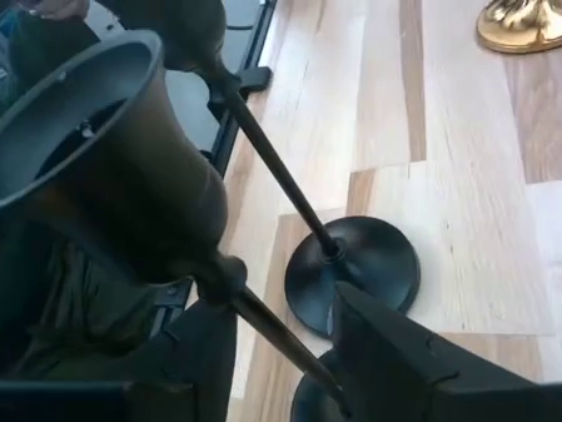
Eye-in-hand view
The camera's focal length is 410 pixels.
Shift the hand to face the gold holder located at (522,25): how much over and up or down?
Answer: right 14.7 cm; up 8.3 cm
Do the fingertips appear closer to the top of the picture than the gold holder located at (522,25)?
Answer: no
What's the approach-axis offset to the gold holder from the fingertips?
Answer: 16.3 cm
